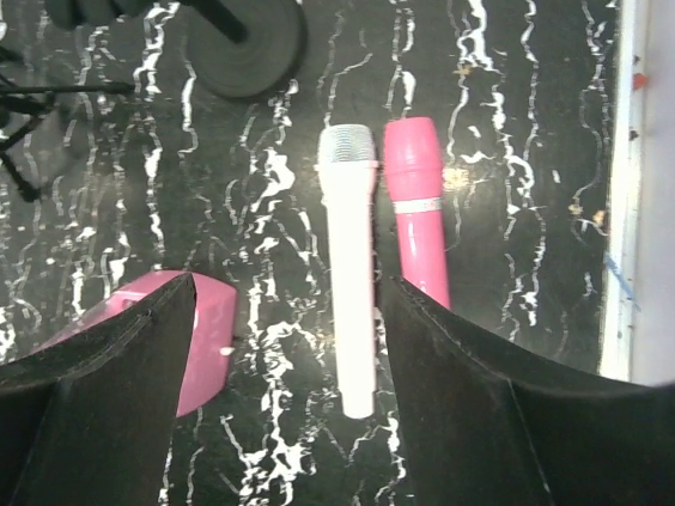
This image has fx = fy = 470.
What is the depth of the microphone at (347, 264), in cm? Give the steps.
Actual size ~ 23.3 cm
Opposite edges: (347, 125), (347, 415)
Size in pixels = 415 - 125 = 290 px
Distance from the camera = focal length * actual size / size in pixels = 470 * 23.3 / 290 = 37.8 cm
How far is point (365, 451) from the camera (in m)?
0.41
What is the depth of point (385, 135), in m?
0.36
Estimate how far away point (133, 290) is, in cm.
38.8
